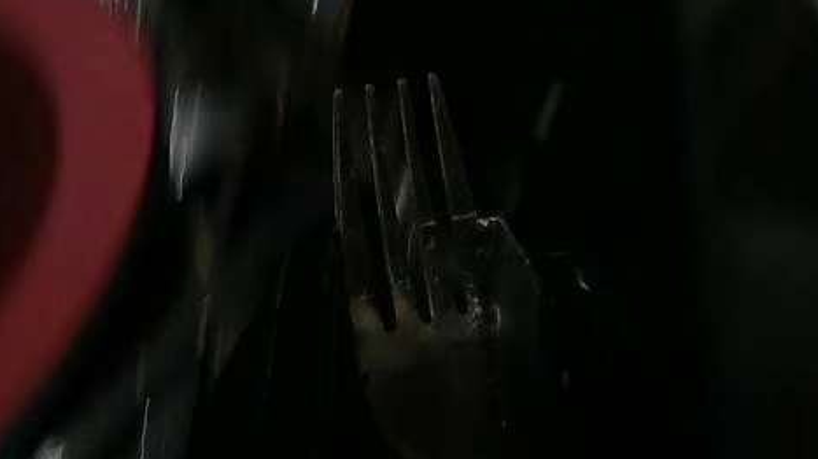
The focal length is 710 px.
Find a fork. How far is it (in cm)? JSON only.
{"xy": [440, 281], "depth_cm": 8.6}
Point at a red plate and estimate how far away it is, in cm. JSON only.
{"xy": [7, 216], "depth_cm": 17.8}
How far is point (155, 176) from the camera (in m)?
0.178
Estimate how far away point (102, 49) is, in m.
0.208
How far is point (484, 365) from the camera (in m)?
0.076
